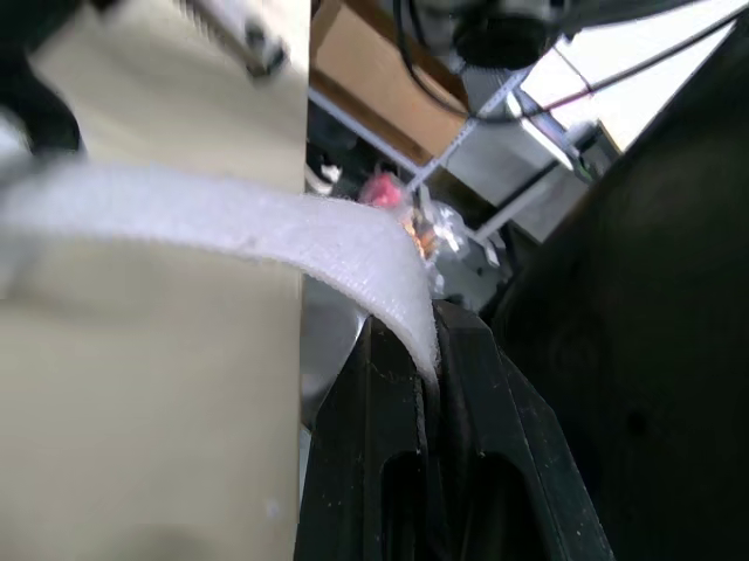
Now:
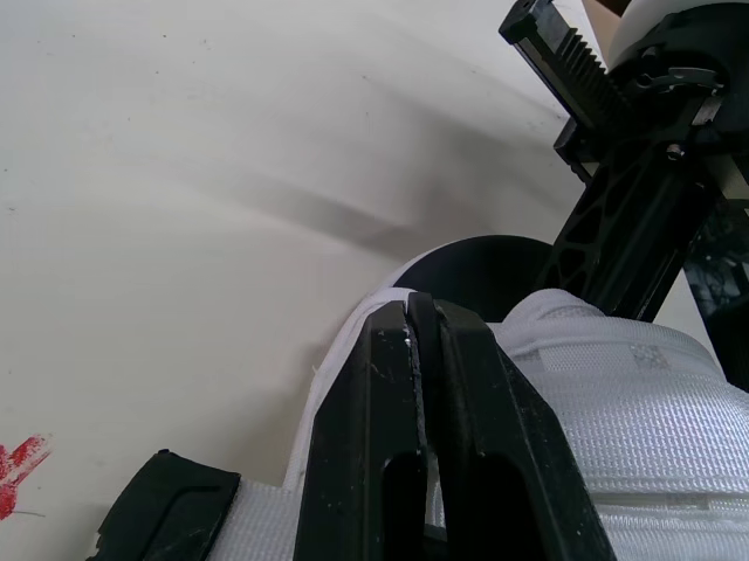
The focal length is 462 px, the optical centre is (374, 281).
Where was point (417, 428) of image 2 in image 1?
on the gripper
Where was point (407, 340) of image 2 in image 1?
on the gripper
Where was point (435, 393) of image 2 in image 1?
on the gripper
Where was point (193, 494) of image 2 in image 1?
on the gripper
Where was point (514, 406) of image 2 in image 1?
on the gripper
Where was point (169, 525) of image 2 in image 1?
on the gripper
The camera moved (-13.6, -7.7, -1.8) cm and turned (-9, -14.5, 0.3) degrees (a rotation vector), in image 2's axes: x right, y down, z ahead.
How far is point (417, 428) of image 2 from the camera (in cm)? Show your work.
Match in image 1: it moves with the camera, so can't triangulate
Depth by eye: about 6.1 cm
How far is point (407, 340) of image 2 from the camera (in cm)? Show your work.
Match in image 1: it moves with the camera, so can't triangulate
Depth by eye: about 7.5 cm
